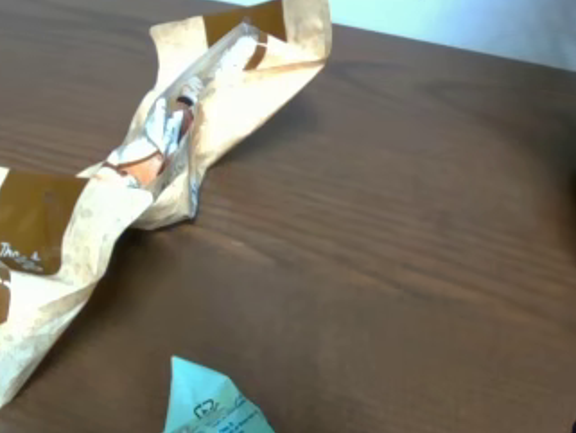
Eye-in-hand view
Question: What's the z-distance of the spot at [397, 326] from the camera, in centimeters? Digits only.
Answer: 30.8

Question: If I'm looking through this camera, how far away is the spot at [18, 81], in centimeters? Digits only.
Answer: 42.9

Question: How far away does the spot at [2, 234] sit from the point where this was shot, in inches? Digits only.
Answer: 11.3

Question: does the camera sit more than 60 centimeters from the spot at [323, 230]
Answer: No

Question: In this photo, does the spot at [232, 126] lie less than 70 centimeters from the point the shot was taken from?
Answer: Yes

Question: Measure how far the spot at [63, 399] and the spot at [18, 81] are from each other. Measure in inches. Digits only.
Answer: 11.1

